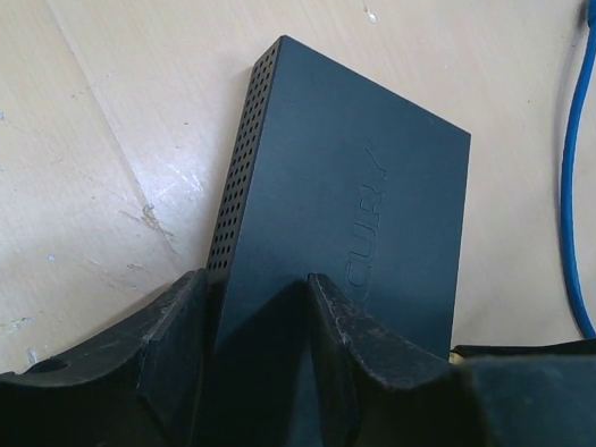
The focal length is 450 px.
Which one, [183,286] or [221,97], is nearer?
[183,286]

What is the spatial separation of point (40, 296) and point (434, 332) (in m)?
0.139

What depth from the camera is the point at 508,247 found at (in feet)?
0.805

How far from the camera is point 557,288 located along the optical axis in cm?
26.3

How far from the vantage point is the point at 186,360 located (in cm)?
10.7

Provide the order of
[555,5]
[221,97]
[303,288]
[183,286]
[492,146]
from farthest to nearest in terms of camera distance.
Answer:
[555,5], [492,146], [221,97], [303,288], [183,286]

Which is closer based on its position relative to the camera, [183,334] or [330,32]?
[183,334]

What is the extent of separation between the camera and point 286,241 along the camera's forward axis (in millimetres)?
147

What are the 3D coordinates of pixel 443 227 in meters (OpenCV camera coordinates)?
(0.058, 0.002, 0.182)

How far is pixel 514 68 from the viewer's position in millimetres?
271

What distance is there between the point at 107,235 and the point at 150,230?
1.4 cm

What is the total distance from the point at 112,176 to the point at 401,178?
0.347 ft

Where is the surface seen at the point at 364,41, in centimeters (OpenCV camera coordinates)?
(3.1, -8.6, 21.3)

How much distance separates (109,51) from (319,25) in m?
0.094

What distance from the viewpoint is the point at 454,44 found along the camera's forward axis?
24.6cm

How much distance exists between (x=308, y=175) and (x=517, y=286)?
6.13 inches

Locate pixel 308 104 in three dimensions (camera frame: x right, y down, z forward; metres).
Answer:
(0.003, -0.042, 0.159)

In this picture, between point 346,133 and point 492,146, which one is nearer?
point 346,133

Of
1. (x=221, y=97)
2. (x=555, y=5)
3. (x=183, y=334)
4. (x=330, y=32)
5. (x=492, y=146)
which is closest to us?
(x=183, y=334)

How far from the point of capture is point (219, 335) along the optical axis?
0.132m

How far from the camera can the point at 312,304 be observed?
0.123 meters

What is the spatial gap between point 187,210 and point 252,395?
6.7 cm

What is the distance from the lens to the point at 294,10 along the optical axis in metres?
0.194
